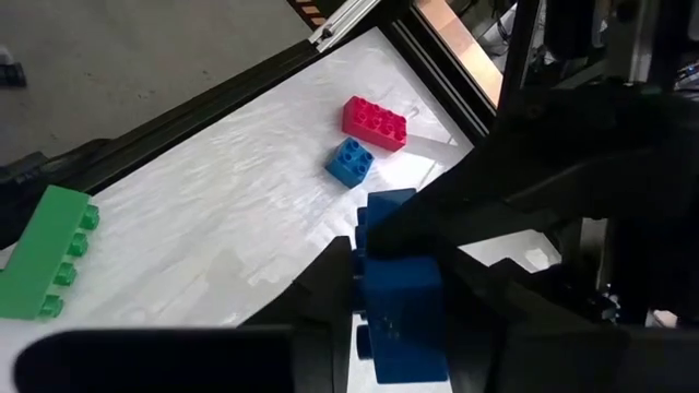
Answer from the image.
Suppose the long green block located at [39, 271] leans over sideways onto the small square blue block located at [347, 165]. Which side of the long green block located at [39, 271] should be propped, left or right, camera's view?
right
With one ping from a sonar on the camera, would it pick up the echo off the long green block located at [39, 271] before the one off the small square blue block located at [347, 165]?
yes
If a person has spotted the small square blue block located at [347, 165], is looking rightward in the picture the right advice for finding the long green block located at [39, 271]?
no
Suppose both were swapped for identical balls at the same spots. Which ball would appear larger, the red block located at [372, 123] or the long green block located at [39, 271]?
the long green block
